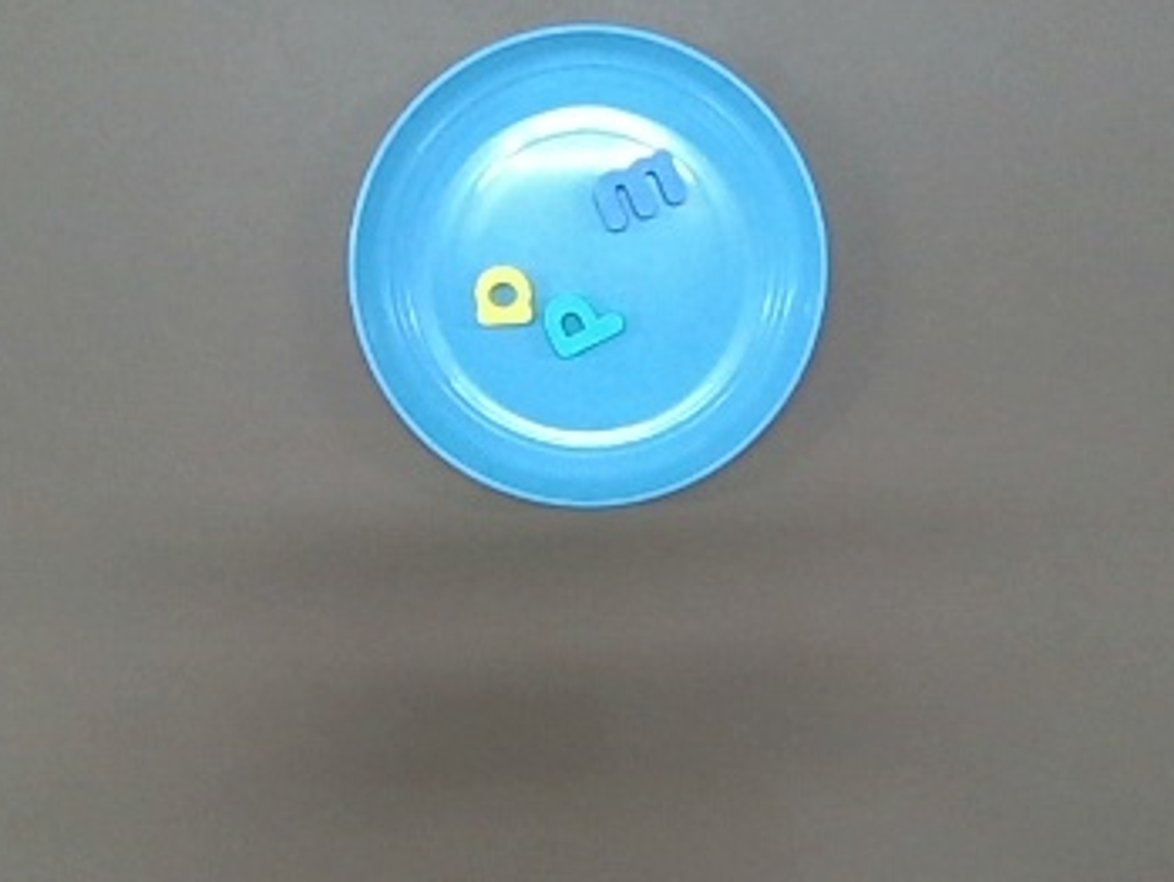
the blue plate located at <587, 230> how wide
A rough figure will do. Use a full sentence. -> Edge to edge, the blue plate located at <587, 230> spans 20 centimeters.
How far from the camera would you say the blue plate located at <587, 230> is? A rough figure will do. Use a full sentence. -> The camera is separated from the blue plate located at <587, 230> by 55 centimeters.
